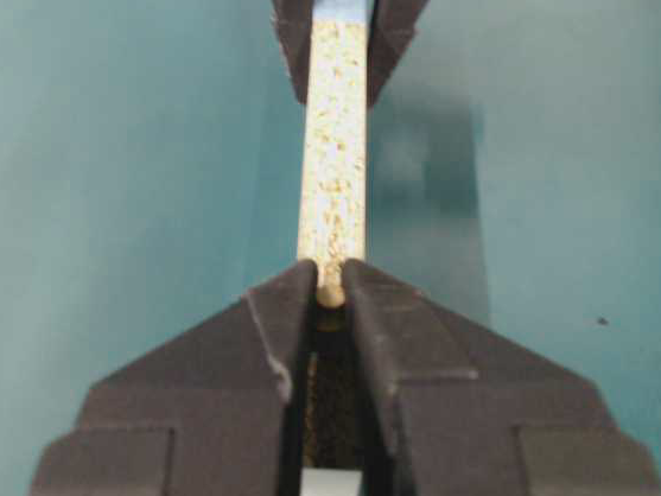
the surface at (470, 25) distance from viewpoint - 0.234 m
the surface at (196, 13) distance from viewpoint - 0.239 m
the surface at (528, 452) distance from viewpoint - 0.078 m
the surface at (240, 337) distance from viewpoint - 0.108 m
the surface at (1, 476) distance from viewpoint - 0.171 m
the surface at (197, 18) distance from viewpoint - 0.238 m
